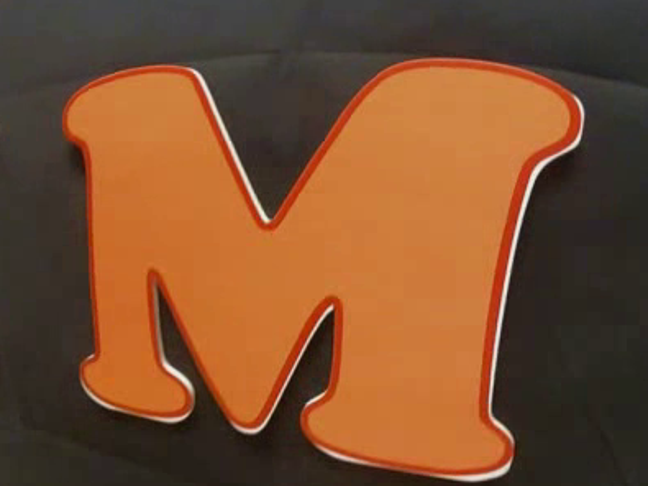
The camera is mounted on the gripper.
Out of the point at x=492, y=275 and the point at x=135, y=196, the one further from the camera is the point at x=135, y=196.
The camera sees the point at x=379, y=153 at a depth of 299 mm.
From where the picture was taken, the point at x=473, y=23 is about 283 mm away.
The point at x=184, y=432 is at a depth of 378 mm.
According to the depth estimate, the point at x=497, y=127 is 277 mm from the camera.
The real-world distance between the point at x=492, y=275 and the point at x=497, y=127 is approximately 97 mm.
